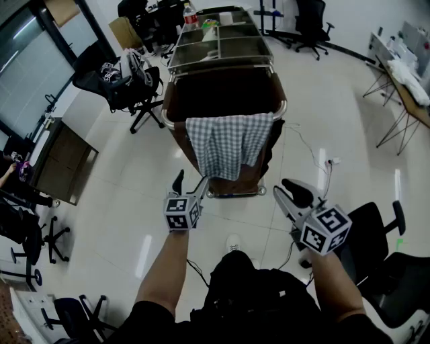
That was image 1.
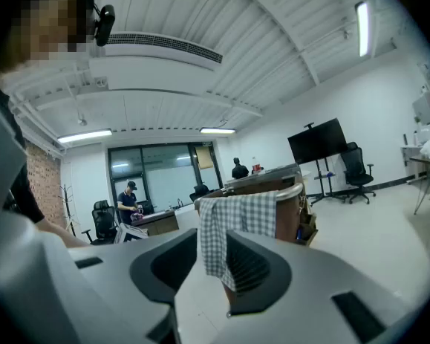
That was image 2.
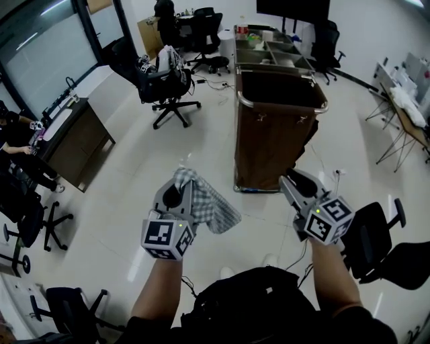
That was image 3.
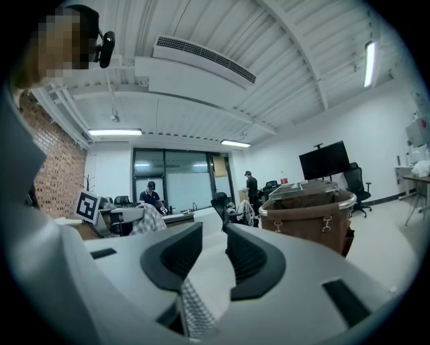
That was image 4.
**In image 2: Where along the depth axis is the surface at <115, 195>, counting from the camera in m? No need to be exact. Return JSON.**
{"estimate_m": 2.4}

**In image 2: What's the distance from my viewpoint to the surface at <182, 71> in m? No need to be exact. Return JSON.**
{"estimate_m": 1.2}

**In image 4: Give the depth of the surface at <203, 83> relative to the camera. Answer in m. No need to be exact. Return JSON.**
{"estimate_m": 1.2}

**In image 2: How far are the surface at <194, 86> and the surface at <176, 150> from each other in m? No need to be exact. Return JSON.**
{"estimate_m": 2.4}

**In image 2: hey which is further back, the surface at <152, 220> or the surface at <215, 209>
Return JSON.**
{"estimate": "surface at <152, 220>"}

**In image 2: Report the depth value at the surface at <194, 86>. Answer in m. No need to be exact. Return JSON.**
{"estimate_m": 1.5}

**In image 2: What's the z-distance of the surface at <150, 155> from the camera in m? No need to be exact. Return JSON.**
{"estimate_m": 3.2}

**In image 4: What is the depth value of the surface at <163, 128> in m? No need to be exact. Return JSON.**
{"estimate_m": 2.5}

